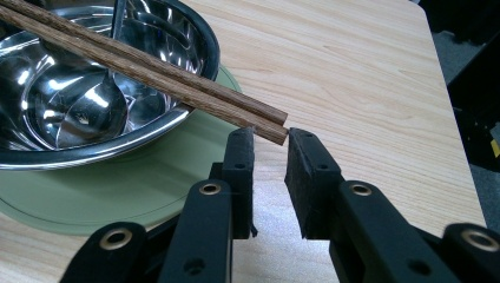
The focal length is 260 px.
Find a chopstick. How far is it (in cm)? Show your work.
Location: (230, 105)
Edge pixels: (138, 80), (148, 56)
Apparent span = √((148 - 138)² + (80 - 56)²) = 26 px
True span ≈ 1.1 cm
Depth = focal length · true span / apparent span = 260 · 1.1 / 26 = 11.0 cm
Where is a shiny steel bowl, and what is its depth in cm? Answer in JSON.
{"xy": [47, 77], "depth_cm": 14.5}
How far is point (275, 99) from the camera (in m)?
0.196
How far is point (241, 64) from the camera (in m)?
0.214
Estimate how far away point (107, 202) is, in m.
0.129
